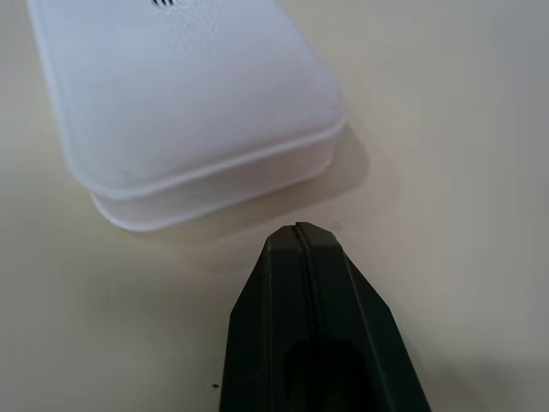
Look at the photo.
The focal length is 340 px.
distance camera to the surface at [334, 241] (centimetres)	7.7
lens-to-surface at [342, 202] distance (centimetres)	11.4
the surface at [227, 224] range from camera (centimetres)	10.7
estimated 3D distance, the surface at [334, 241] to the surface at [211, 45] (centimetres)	6.6
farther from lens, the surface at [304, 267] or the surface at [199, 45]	surface at [199, 45]
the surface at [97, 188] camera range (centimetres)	8.3
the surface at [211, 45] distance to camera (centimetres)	9.7
